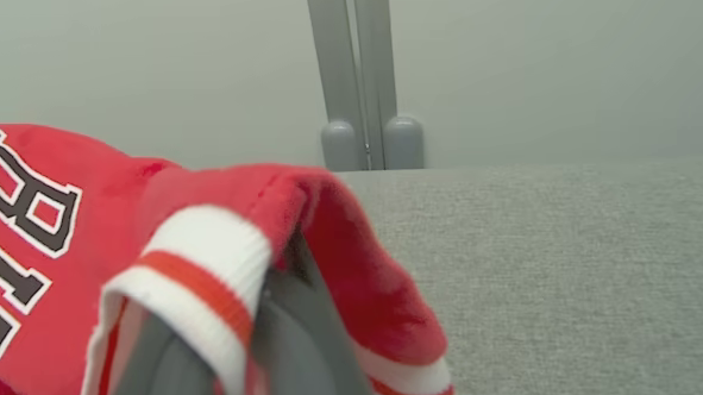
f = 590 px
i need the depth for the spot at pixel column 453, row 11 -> 57.1 cm
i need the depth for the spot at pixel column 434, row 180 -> 35.2 cm
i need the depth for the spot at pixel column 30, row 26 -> 60.4 cm
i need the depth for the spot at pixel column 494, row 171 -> 35.5 cm
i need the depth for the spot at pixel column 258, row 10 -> 57.8 cm
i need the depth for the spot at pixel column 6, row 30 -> 60.8 cm
